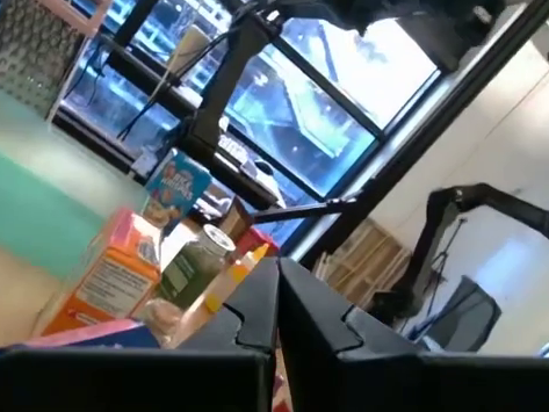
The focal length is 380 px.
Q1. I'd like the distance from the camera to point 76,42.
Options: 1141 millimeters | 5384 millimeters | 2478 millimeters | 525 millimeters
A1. 525 millimeters

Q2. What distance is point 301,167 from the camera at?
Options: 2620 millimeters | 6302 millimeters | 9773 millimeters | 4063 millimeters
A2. 2620 millimeters

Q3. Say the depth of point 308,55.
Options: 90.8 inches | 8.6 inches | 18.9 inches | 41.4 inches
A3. 90.8 inches

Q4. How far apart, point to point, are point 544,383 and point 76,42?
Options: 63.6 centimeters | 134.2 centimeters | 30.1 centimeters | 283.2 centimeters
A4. 63.6 centimeters

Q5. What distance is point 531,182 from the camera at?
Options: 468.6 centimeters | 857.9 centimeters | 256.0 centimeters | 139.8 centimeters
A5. 256.0 centimeters

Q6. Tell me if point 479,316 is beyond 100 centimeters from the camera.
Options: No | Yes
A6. Yes

